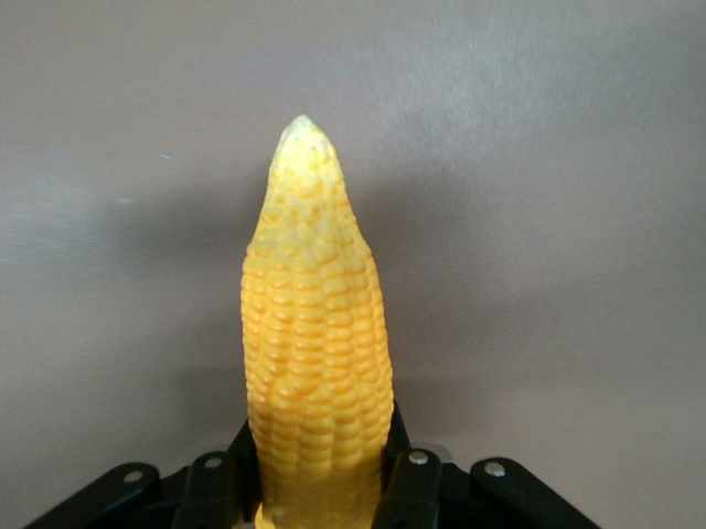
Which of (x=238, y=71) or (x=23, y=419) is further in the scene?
(x=23, y=419)

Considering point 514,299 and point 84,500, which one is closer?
point 84,500

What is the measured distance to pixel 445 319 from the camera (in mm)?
169

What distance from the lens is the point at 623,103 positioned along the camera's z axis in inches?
5.84

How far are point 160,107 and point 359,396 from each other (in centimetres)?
12.2

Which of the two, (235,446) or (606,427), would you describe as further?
(606,427)

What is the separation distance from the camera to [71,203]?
162 mm

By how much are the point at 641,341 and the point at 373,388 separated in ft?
0.394

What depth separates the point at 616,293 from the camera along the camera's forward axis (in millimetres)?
166

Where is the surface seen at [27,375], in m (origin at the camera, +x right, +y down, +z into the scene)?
(-0.141, 0.047, 0.181)

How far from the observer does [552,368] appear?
0.174m

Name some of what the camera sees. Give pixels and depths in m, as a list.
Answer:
- corn (313, 376): 0.117 m

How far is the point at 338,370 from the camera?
0.385ft

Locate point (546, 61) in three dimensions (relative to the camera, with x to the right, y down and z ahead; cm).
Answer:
(6.6, -7.1, 14.5)

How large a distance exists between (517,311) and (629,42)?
10.1 centimetres

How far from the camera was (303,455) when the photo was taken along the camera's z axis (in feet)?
0.390

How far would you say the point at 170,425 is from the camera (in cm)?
18.5

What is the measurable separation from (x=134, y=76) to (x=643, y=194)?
0.189 m
